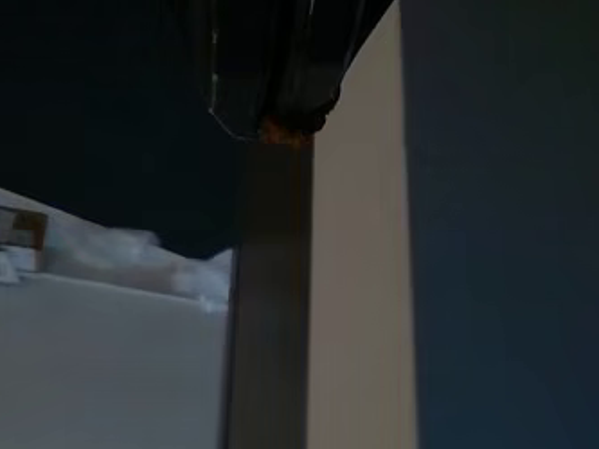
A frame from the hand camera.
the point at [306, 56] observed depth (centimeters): 8
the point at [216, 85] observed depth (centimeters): 9
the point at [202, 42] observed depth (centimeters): 8
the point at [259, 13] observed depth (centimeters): 7
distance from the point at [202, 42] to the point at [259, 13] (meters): 0.01
